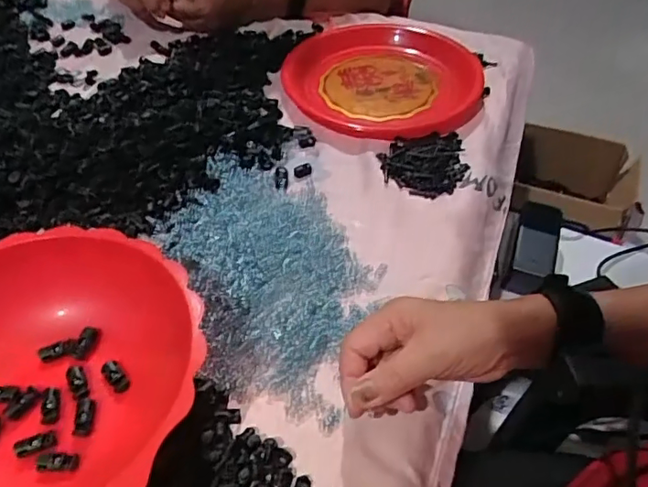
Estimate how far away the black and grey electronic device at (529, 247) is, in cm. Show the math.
Edges: (545, 204), (524, 294)
Actual span ≈ 12.4 cm
Span in pixels = √((545 − 524)² + (294 − 204)²) = 92 px
Focal length ≈ 540 px
Distance = focal length × actual span ÷ span in pixels = 540 × 12.4 ÷ 92 = 72.8 cm
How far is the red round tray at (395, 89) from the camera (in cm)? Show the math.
Edges: (281, 81), (484, 81)
Actual span ≈ 27.8 cm
Span in pixels = 484 − 281 = 203 px
Distance = focal length × actual span ÷ span in pixels = 540 × 27.8 ÷ 203 = 74.0 cm
